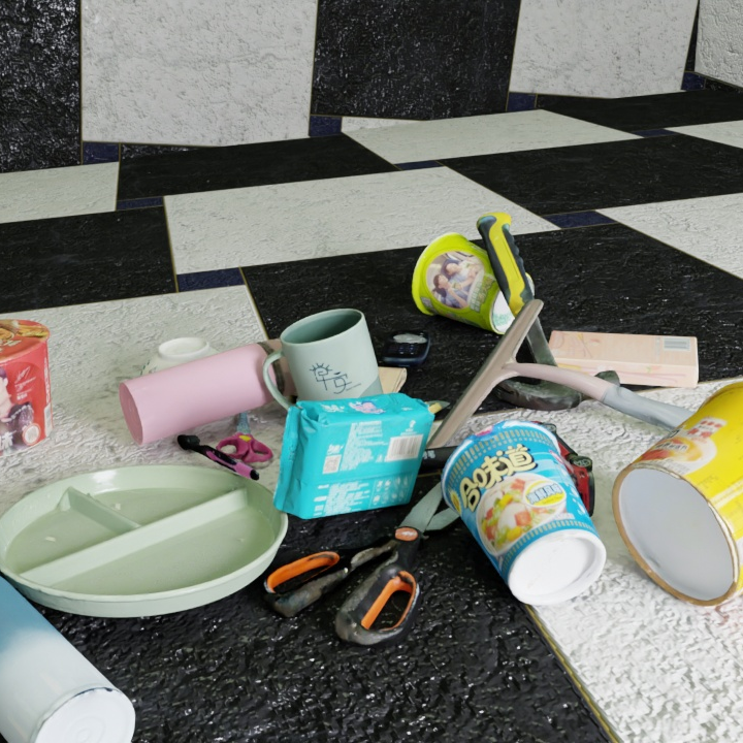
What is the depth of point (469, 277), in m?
1.13
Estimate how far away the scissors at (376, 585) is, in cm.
73.0
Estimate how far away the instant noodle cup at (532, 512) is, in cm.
68.6
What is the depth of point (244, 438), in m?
0.93
